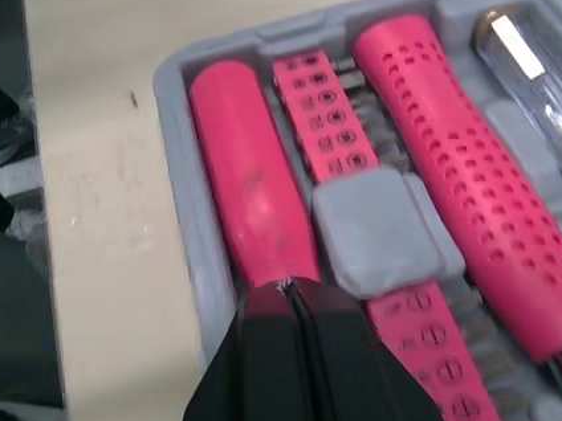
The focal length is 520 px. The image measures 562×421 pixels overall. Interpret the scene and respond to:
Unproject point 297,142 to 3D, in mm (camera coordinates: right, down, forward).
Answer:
(4, -19, 146)

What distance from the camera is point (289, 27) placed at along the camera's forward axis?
162 millimetres

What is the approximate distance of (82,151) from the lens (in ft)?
0.543

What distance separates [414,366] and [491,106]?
0.263ft

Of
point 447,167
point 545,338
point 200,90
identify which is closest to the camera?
point 545,338

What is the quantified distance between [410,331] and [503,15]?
105 mm

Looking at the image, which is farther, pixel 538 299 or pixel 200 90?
pixel 200 90

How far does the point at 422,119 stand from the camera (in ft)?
0.459

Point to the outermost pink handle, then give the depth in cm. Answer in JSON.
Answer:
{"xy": [253, 199], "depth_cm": 12.9}

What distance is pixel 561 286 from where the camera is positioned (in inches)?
4.32

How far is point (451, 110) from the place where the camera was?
5.37 inches

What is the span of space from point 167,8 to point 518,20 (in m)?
0.122

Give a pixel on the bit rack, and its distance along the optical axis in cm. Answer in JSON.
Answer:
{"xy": [339, 126], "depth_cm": 14.4}

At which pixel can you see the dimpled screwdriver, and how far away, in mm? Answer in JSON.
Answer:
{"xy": [472, 180], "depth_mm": 126}

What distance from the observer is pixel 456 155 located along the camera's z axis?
0.427 ft

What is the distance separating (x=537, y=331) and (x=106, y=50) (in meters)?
0.166

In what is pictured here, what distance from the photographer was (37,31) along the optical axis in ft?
0.664

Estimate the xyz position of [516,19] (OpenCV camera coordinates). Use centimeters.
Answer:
(6.9, -5.6, 16.3)

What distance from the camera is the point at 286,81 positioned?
0.511 feet

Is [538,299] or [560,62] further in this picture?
[560,62]
